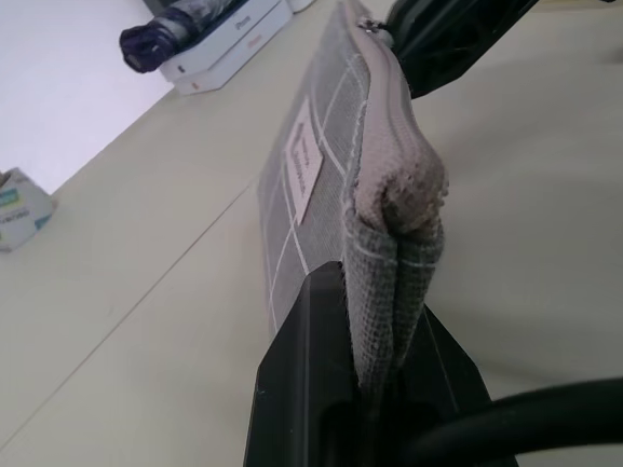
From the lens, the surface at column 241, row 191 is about 35 centimeters away.
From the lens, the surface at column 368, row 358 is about 6 centimeters away.
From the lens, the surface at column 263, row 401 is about 6 centimeters away.
